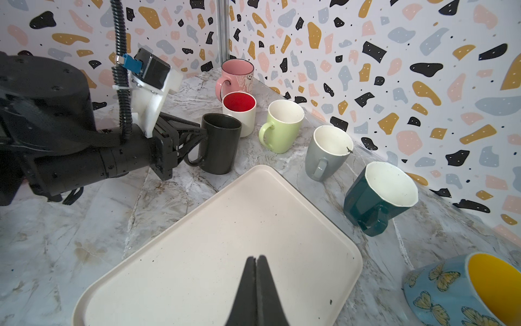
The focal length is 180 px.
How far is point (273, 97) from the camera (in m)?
0.626
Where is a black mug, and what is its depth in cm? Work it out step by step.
Pixel: (218, 146)
Edges: (205, 171), (226, 115)
Apparent size = sqrt((226 - 205)^2 + (171 - 115)^2) = 60 px
True size: about 12.0 cm
Distance from the camera = focal length * true size / apparent size = 180 * 12.0 / 60 = 36.0 cm
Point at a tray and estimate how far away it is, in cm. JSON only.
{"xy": [174, 284], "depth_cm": 28.1}
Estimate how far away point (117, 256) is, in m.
0.299
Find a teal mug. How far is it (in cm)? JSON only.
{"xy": [369, 212], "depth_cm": 31.3}
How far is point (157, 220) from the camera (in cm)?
34.0
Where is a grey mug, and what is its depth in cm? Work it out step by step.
Pixel: (330, 159)
Edges: (317, 180), (338, 128)
Apparent size = sqrt((338 - 317)^2 + (180 - 128)^2) = 56 px
True size: about 11.7 cm
Distance from the camera = focal length * true size / apparent size = 180 * 11.7 / 56 = 37.6 cm
